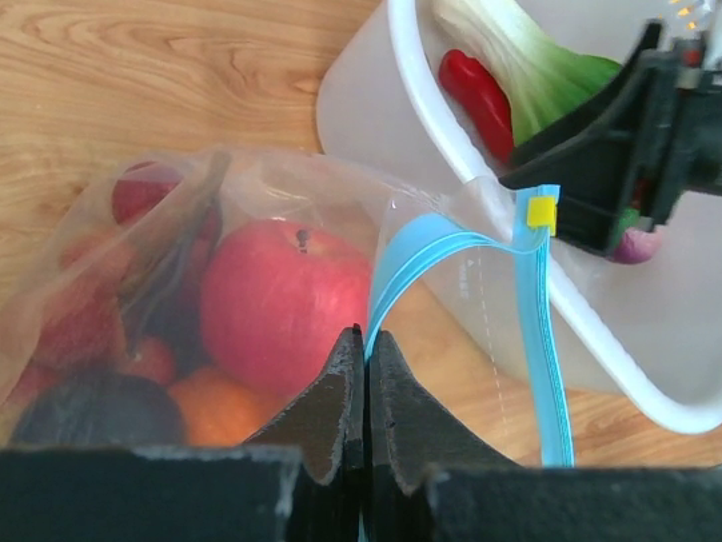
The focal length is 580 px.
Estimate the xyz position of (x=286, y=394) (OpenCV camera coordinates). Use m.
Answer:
(-0.030, 0.049, 0.230)

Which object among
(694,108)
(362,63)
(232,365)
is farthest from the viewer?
(362,63)

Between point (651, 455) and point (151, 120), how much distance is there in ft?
1.673

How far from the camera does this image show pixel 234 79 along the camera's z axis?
1.230 feet

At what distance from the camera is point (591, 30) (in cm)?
45.8

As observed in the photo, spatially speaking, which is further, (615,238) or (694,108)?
(615,238)

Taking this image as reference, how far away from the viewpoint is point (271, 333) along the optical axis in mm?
224

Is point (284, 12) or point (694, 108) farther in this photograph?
point (284, 12)

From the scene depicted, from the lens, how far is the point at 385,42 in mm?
284

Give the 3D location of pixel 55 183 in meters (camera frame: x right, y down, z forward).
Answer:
(-0.165, -0.047, 0.315)

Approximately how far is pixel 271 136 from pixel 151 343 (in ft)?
0.607

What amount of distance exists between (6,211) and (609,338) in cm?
32.1

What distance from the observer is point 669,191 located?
0.284 metres

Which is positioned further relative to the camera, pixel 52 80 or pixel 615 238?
pixel 52 80

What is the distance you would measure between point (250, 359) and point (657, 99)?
209 mm

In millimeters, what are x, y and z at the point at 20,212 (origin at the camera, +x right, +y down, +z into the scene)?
(-178, -30, 304)

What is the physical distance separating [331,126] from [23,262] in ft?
0.638

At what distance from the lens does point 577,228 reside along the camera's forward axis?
30.4 cm

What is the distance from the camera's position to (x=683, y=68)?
25.8cm

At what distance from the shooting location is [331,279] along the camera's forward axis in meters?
0.226

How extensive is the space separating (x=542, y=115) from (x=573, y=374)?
0.608ft

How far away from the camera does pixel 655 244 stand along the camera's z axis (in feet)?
1.604

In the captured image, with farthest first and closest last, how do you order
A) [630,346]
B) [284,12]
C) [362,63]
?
[630,346]
[284,12]
[362,63]
